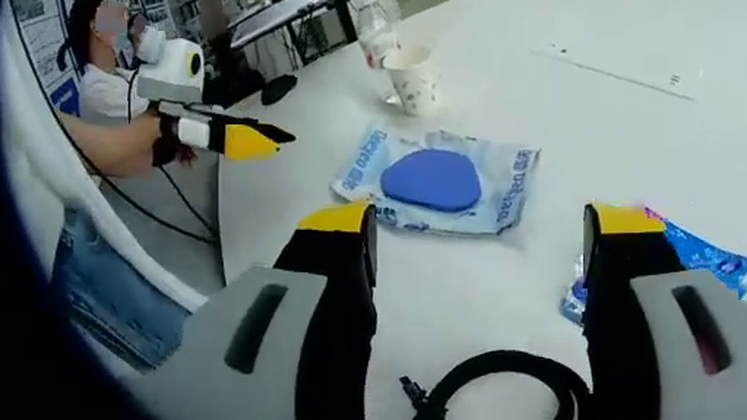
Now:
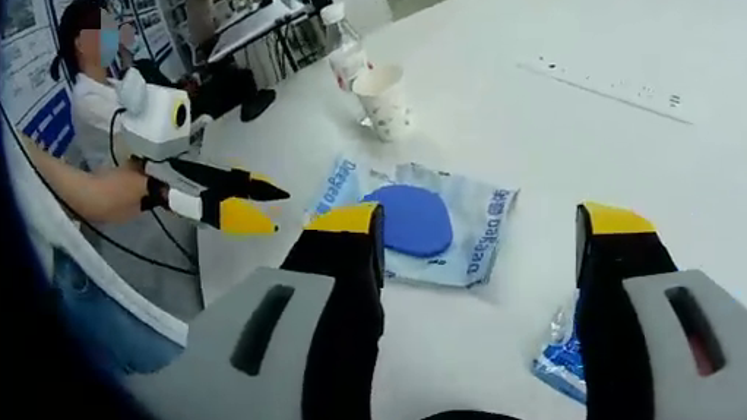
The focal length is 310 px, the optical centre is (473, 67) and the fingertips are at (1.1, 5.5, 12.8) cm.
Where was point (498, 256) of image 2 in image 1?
[525, 205]
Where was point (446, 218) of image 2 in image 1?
[474, 176]
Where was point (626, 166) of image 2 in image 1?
[634, 133]
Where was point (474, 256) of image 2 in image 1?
[503, 205]
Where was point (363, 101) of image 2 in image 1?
[393, 76]
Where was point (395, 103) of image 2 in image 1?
[423, 77]
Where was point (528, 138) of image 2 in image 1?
[545, 110]
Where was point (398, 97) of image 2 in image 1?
[426, 72]
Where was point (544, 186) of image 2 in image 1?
[561, 149]
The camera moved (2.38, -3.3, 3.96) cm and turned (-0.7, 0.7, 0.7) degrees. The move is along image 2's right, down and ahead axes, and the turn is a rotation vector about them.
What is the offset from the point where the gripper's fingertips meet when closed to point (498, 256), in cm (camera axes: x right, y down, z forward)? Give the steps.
Same point in image 1: (525, 205)
Lens distortion: too large to triangulate
Depth by eye ~ 22.6 cm
Right of the camera ~ 2.1 cm
Down from the camera ~ 16.0 cm
From the fingertips = (right, down, depth) - fingertips = (2.1, 16.0, 22.6) - (1.1, 5.5, 12.8) = (1.0, 10.5, 9.8) cm
Is that point where the fingertips would close? no
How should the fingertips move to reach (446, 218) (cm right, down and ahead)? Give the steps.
Same point in image 1: (474, 176)
Lens distortion: too large to triangulate
Depth by eye ~ 25.6 cm
Right of the camera ~ -2.4 cm
Down from the camera ~ 13.7 cm
From the fingertips = (right, down, depth) - fingertips = (-2.4, 13.7, 25.6) - (1.1, 5.5, 12.8) = (-3.5, 8.2, 12.8) cm
Is that point where the fingertips would close? no
